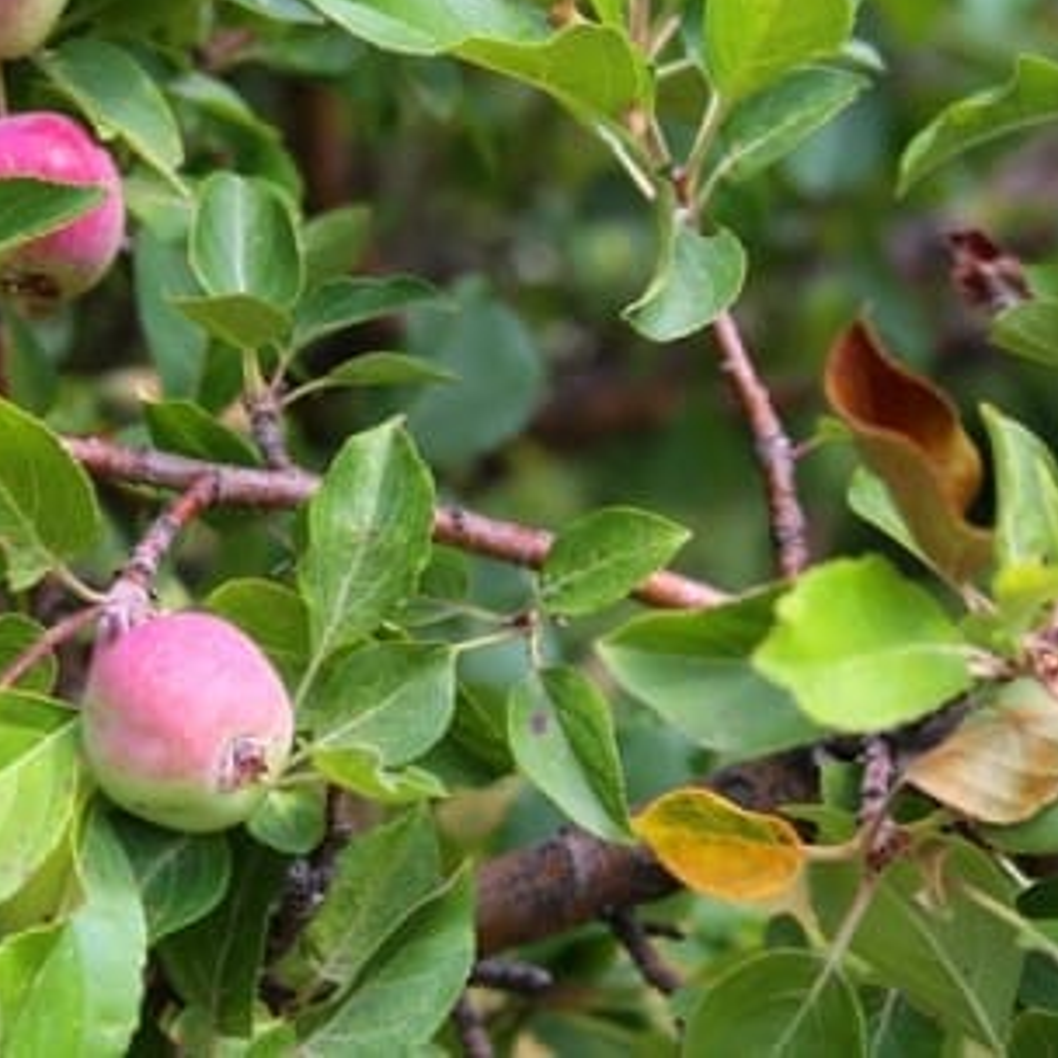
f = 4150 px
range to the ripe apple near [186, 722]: 71.6 centimetres
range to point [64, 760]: 73.7 centimetres
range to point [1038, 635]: 72.7 centimetres
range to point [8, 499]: 75.5 centimetres
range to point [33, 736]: 73.7 centimetres
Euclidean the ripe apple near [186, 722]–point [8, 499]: 6.4 centimetres
